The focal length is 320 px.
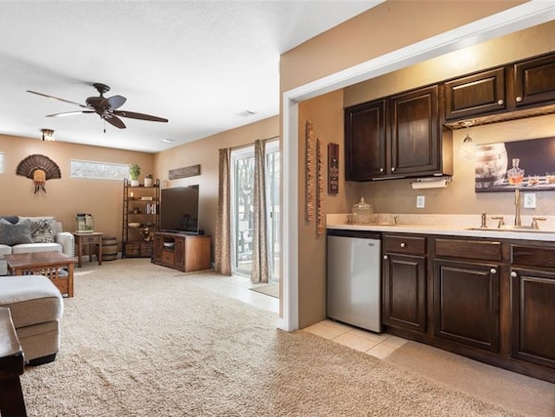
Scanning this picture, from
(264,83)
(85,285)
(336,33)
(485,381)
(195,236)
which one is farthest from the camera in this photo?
(195,236)

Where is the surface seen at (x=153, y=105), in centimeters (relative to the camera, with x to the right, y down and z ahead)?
(-175, -144, 441)

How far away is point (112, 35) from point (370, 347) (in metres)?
3.32

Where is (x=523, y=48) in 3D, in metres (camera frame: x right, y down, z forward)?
(1.87, -1.22, 2.45)

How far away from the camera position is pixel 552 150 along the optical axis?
8.21ft

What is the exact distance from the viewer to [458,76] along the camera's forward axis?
269 centimetres

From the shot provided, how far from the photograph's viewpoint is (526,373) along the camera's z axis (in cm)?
215

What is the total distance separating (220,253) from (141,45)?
3.63 metres

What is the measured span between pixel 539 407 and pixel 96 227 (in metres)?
7.57

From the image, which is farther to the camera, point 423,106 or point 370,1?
point 423,106

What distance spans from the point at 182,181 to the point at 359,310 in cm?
513

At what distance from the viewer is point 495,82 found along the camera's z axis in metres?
2.49

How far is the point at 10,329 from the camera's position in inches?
54.2

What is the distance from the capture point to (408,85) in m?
3.12

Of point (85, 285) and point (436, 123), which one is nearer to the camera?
point (436, 123)

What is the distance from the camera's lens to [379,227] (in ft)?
9.42

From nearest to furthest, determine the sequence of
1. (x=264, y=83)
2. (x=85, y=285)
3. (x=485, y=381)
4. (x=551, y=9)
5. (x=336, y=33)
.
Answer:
(x=551, y=9) < (x=485, y=381) < (x=336, y=33) < (x=264, y=83) < (x=85, y=285)

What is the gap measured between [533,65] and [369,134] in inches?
52.8

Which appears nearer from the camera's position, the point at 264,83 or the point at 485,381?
the point at 485,381

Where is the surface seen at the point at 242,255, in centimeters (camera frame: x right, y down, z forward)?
(-65, 86, 580)

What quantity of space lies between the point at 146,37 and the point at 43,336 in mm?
2439

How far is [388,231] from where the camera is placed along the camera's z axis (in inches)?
110

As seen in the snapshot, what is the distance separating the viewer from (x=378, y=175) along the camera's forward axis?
3.23m
